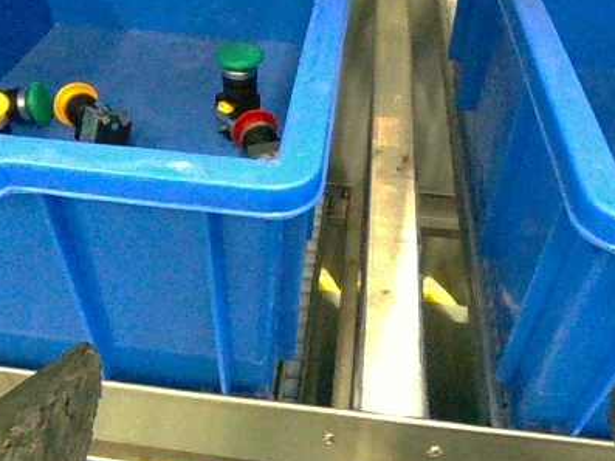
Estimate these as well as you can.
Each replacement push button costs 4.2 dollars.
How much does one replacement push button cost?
One replacement push button costs 4.2 dollars.
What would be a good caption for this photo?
Coloured push buttons lie in a blue bin beside a metal rail.
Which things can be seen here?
Blue bins, push buttons, metal rails, a gripper finger
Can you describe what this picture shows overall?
Two blue plastic bins sit side by side on a metal frame, with a metal rail running between them. The left bin holds a few push buttons with coloured caps, while what can be seen of the right bin looks empty. A rough, dark gripper finger pokes in at the lower left.
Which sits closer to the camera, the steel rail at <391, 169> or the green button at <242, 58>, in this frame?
Comparing the steel rail at <391, 169> and the green button at <242, 58>, the smaller distance from the camera belongs to the steel rail.
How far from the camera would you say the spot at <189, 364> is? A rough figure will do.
Seen from the camera, the spot at <189, 364> lies at a depth of 33 centimetres.
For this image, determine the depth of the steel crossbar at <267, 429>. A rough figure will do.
The steel crossbar at <267, 429> lies at roughly 32 centimetres from the camera.
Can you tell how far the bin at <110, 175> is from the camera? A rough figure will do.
The estimated depth of the bin at <110, 175> from the camera is 22 centimetres.
